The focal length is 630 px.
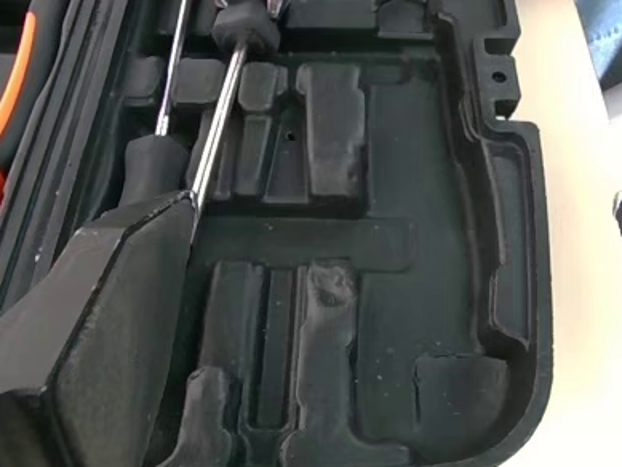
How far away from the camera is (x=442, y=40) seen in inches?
8.93

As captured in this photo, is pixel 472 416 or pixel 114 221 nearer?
pixel 114 221

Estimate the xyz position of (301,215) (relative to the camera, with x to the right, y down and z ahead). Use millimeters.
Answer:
(-3, -6, 204)

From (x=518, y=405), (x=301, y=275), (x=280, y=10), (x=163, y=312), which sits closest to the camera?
(x=163, y=312)

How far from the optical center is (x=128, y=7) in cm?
22.4

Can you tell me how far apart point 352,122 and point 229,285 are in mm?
64

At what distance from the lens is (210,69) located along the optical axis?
21.3 centimetres

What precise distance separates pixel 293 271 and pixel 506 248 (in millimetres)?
64

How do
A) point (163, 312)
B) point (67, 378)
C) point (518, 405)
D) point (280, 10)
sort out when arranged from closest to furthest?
point (67, 378), point (163, 312), point (518, 405), point (280, 10)

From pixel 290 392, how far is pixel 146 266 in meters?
0.096

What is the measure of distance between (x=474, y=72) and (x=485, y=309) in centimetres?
8.0

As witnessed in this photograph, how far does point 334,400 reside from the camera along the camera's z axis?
0.164 metres

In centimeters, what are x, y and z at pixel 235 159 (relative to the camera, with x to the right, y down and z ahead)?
(-2.4, -2.4, 20.3)

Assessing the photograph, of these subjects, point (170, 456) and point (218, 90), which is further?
point (218, 90)

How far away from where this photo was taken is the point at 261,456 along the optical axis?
6.45 inches

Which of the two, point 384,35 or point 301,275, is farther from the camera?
point 384,35

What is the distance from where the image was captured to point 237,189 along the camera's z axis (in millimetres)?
200

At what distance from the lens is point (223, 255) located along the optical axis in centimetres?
19.9

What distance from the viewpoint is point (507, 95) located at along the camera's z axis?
0.195 m

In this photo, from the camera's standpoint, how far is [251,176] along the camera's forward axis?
0.658ft

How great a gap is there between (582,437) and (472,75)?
117 mm

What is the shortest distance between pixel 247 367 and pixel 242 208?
0.170 feet

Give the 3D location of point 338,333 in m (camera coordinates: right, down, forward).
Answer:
(0.007, 0.026, 0.172)
